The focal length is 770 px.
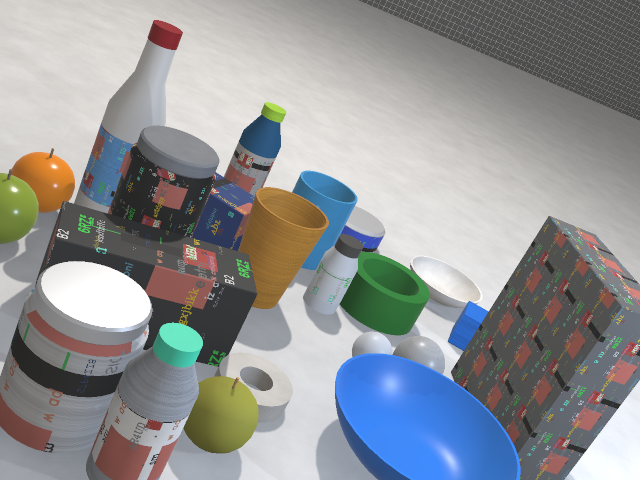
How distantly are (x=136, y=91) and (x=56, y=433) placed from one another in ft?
1.18

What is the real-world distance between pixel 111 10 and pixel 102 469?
1302mm

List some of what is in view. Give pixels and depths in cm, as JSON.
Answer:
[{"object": "jar", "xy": [71, 355], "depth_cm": 49.8}]

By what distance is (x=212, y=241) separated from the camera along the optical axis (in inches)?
34.05

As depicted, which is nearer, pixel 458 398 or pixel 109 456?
pixel 109 456

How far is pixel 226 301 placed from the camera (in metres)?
0.68

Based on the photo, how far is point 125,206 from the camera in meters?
0.71

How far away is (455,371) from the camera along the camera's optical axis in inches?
34.78

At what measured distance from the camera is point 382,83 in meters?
2.20

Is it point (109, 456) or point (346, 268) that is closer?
point (109, 456)

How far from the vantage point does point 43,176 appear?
0.77 m

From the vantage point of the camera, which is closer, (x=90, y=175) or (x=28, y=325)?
(x=28, y=325)

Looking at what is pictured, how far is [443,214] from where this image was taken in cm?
139.5

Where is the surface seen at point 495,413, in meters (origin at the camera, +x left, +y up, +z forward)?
(-0.177, -0.175, 0.776)

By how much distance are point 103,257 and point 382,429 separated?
0.30 metres

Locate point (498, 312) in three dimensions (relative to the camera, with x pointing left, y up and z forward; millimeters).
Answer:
(-194, -79, 839)

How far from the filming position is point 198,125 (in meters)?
1.25

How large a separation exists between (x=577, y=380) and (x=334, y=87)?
1325mm
